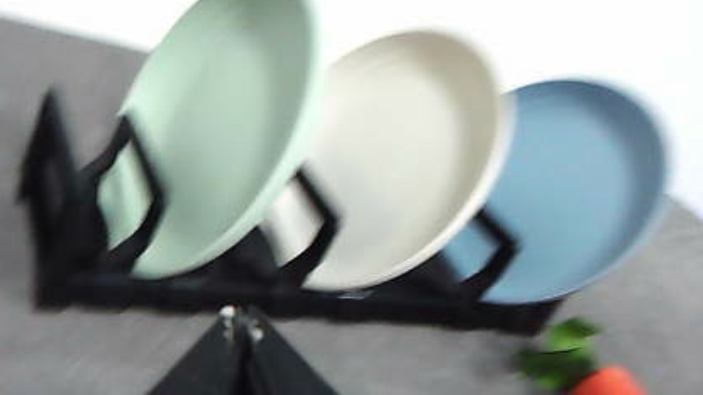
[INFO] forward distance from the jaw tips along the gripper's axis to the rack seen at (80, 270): 0.281 m
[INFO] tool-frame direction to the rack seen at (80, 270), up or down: down
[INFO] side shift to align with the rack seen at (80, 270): left by 0.093 m
